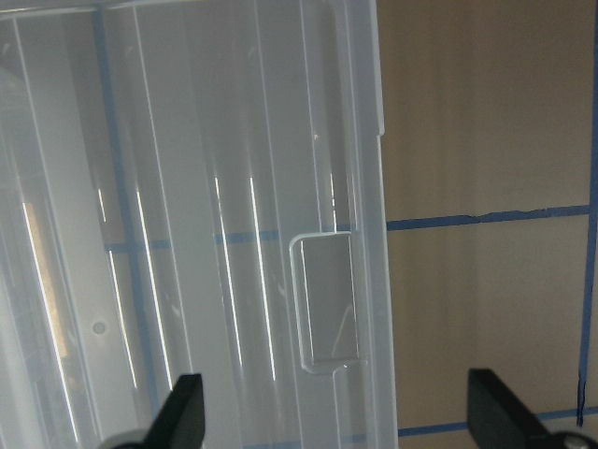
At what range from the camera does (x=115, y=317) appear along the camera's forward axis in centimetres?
43.8

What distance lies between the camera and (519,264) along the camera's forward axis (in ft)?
1.495

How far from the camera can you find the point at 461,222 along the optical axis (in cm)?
44.3

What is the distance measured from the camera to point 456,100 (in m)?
0.419

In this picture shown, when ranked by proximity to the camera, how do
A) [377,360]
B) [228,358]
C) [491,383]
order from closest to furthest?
1. [491,383]
2. [377,360]
3. [228,358]

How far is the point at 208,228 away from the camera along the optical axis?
427 millimetres

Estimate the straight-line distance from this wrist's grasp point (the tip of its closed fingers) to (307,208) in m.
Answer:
0.280

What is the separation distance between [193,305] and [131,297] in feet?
0.204

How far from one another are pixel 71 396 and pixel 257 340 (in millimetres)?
202

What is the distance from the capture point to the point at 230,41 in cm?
39.6

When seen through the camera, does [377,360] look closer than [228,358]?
Yes

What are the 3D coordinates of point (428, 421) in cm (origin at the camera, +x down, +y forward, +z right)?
(22.0, 48.5, 14.2)

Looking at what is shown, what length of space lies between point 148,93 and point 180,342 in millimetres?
248

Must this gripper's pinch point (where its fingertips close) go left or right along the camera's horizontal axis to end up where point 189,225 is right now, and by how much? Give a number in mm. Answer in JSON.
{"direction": "left", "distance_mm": 121}

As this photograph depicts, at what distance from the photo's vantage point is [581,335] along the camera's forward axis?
1.563ft

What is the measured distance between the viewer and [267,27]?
0.395 m

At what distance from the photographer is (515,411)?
0.382 ft

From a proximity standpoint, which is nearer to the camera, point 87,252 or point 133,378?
point 87,252

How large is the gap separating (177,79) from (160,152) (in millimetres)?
70

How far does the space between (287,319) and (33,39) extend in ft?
1.154

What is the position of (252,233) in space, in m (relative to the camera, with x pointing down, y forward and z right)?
(0.009, 0.431, -0.048)

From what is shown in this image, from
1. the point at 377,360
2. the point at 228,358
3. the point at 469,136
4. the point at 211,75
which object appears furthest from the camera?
the point at 228,358

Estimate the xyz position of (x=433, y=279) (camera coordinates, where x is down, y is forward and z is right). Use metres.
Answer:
(0.057, 0.453, 0.138)

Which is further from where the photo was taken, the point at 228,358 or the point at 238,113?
the point at 228,358

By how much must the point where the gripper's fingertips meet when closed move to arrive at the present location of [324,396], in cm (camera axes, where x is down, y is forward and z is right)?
(12.8, 31.1, 1.4)

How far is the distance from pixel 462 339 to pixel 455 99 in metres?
0.250

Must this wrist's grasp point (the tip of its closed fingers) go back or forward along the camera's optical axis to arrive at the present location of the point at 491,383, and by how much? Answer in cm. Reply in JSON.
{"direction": "back", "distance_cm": 2.9}
